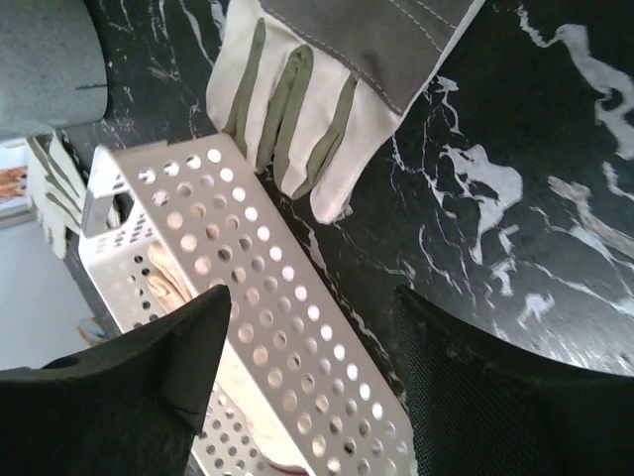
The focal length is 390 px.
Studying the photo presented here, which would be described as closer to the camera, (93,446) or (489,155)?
(93,446)

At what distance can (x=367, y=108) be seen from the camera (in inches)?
7.19

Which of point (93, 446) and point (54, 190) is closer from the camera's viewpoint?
point (93, 446)

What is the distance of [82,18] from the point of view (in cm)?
34.3

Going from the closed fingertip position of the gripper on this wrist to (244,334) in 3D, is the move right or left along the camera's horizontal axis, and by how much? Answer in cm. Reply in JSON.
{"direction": "left", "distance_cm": 3.8}

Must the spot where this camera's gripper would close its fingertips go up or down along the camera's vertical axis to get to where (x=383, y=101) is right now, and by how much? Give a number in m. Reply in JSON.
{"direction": "up", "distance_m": 0.084}

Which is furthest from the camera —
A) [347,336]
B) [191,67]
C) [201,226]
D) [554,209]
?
[191,67]

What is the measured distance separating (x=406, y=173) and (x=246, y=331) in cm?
12.1

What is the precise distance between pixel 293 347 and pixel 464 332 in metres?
0.15

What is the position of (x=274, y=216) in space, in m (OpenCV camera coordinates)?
(-0.028, -0.017, 0.259)

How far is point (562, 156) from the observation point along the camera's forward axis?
0.15 m

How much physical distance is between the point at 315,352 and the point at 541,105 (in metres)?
0.17

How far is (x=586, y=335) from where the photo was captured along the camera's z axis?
0.17m

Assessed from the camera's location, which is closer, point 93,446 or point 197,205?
point 93,446

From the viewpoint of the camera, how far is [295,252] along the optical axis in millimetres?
258

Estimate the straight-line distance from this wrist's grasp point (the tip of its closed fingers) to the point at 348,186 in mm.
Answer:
67

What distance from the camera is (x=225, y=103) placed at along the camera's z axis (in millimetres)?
253

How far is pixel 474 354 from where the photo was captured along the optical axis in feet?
0.26

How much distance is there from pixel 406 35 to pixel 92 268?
0.34 metres

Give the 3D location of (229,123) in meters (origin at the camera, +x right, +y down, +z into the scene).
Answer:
(-0.058, -0.078, 0.256)

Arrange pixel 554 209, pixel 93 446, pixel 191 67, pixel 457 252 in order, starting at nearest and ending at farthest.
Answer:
1. pixel 93 446
2. pixel 554 209
3. pixel 457 252
4. pixel 191 67

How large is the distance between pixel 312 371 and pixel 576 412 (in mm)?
194

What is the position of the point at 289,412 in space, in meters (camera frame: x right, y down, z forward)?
(-0.015, 0.091, 0.208)

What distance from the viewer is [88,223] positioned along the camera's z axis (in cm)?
29.3

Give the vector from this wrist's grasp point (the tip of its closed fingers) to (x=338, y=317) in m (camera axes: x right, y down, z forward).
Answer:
(0.016, 0.030, 0.109)

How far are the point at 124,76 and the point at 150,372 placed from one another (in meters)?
0.36

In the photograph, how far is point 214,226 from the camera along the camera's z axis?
0.23 meters
